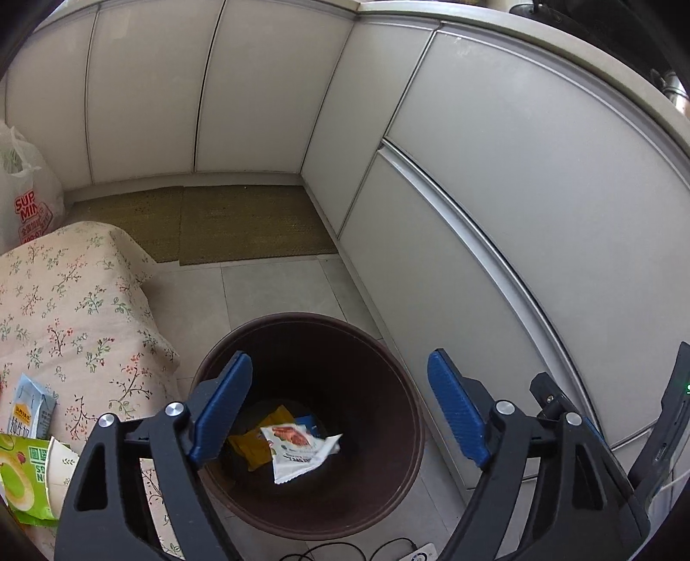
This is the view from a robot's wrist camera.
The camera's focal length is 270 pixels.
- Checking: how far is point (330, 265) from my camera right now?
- 82.3 centimeters
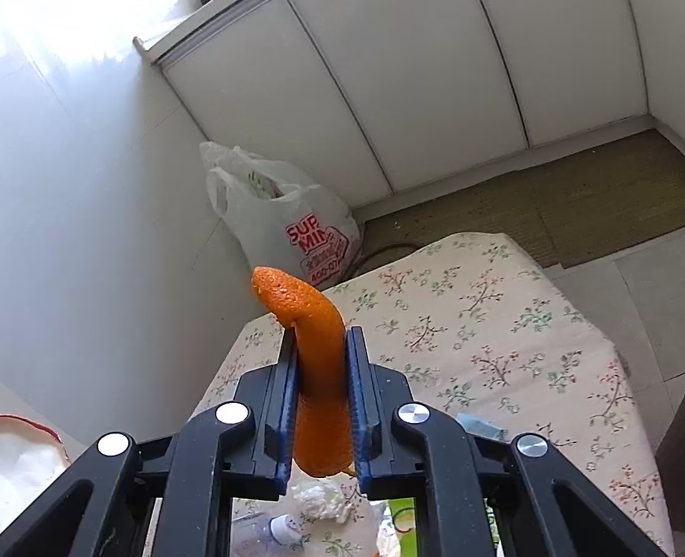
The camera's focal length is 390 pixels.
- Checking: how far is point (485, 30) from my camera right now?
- 71.5 centimeters
